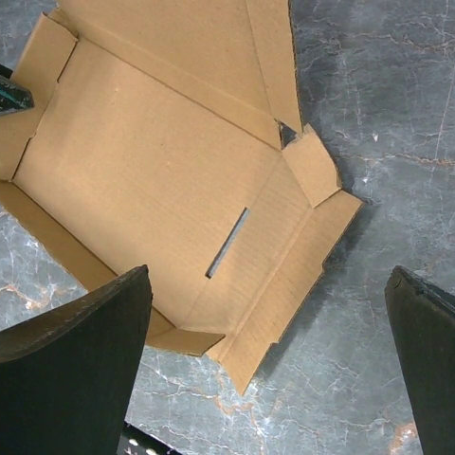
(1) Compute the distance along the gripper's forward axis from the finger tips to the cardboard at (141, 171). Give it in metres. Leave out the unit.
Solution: 0.125
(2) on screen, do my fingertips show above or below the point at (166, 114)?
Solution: below
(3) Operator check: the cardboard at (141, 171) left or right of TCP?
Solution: left
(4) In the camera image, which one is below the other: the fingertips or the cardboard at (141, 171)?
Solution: the fingertips
